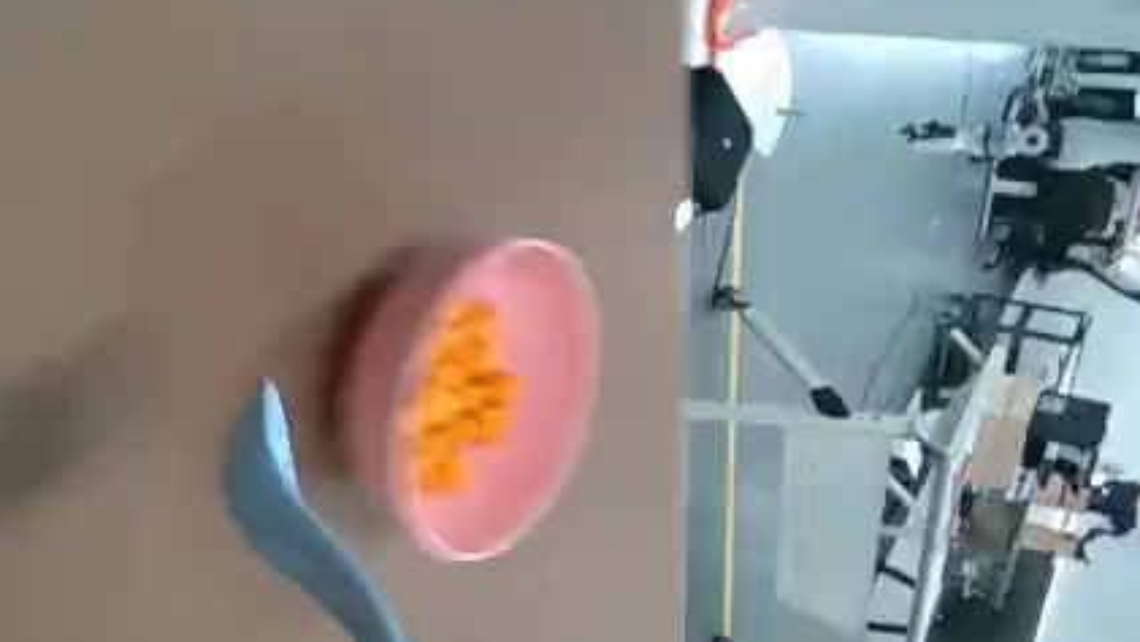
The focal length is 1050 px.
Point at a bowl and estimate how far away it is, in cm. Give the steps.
Position in the image: (532, 285)
Endpoints: (469, 247), (469, 559)
Span in the image = 559 - 247 = 312 px
Real span ≈ 12.8 cm
Depth = focal length * real span / span in the image = 1050 * 12.8 / 312 = 43.1 cm
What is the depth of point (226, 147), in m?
0.345
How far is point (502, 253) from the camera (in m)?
0.398
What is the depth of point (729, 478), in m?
3.321
